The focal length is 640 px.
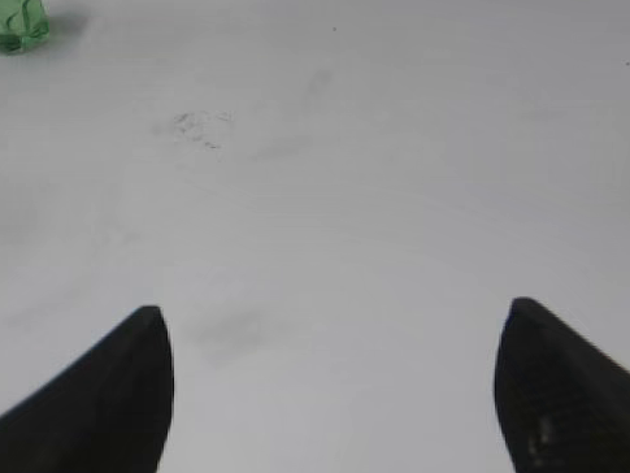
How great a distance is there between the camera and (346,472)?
12.89 inches

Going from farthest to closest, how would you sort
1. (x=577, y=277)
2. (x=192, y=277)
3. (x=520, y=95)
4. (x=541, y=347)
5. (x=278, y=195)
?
(x=520, y=95), (x=278, y=195), (x=192, y=277), (x=577, y=277), (x=541, y=347)

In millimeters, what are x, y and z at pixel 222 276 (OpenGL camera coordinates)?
(-58, -25, -406)

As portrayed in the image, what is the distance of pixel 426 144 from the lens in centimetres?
45.7

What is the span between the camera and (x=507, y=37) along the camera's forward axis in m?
0.519

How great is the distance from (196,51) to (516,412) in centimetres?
49.5

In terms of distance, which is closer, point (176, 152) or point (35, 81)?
point (176, 152)

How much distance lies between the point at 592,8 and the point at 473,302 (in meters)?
0.312

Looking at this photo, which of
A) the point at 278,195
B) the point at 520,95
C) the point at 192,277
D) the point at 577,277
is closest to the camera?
the point at 577,277

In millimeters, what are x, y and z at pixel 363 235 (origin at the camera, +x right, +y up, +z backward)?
(31, 0, -414)

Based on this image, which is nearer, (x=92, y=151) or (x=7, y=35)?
(x=92, y=151)

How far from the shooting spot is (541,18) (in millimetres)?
528

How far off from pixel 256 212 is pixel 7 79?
0.275m

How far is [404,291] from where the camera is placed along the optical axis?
1.265ft

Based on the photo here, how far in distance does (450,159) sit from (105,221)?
24.2cm

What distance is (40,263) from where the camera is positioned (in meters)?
0.428

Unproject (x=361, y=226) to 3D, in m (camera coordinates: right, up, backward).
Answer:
(0.031, 0.006, -0.418)

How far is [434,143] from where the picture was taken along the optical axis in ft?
1.495

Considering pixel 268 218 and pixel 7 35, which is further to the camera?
pixel 7 35

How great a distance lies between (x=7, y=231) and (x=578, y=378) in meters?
0.435

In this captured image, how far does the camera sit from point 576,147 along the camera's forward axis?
44.0cm

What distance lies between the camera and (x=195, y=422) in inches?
13.84
